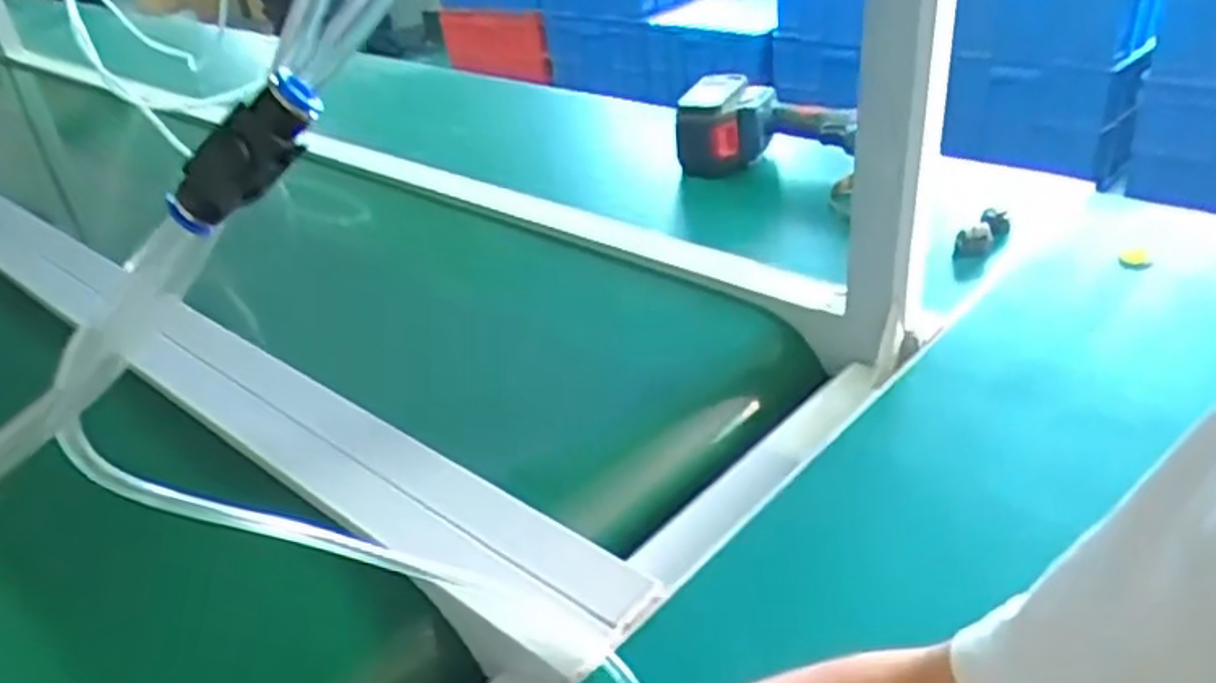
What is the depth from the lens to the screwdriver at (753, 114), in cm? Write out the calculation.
Edges: (675, 125), (857, 125)
True span across the line of sight: about 18.9 cm
Apparent span = 857 - 675 = 182 px
Focal length: about 950 px
Depth = focal length * true span / apparent span = 950 * 18.9 / 182 = 98.7 cm
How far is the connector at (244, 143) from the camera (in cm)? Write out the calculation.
Edges: (177, 221), (310, 88)
True span across the line of sight: about 4.8 cm
Apparent span = sqrt((310 - 177)^2 + (221 - 88)^2) = 188 px
Depth = focal length * true span / apparent span = 950 * 4.8 / 188 = 24.3 cm
